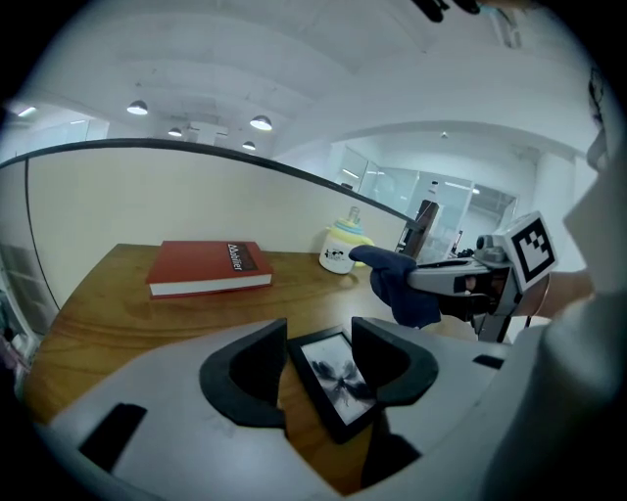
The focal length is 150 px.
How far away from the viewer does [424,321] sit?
16.2 centimetres

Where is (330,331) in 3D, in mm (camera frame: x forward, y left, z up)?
(236, -25, -147)

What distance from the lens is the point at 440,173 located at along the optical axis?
8.171ft

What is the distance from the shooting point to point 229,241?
1.302 ft

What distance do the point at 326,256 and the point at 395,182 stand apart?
13.466ft

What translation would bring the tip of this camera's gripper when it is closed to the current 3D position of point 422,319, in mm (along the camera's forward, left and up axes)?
(52, -136, -45)

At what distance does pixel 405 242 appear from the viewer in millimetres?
1203

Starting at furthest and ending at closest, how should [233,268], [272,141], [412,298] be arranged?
[272,141] > [233,268] > [412,298]

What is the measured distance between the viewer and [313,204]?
0.497 metres

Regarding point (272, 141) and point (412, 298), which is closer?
point (412, 298)

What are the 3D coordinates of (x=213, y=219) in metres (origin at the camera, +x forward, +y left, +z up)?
(0.351, 0.281, 0.076)

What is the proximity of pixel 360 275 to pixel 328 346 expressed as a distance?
345 mm

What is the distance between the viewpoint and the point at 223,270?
0.266 metres

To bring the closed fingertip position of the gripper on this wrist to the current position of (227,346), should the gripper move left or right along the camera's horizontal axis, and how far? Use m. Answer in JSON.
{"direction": "left", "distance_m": 0.047}

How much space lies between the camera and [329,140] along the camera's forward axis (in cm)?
280.3

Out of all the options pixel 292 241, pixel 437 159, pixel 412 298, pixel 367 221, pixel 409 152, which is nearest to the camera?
pixel 412 298

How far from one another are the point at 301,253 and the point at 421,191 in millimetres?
3750

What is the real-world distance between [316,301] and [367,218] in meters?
0.495

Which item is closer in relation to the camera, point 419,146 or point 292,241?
point 292,241

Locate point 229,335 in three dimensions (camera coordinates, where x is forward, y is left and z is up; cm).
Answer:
(6.4, 4.6, -4.6)

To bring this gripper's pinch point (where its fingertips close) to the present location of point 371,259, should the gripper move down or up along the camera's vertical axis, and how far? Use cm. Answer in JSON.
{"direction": "up", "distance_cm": 3.7}

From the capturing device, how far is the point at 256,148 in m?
4.460

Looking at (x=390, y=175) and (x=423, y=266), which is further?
(x=390, y=175)

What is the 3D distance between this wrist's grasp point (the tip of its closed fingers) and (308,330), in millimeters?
165

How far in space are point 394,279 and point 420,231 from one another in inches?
56.91

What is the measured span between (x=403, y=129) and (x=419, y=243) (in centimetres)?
153.7

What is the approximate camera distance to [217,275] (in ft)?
0.809
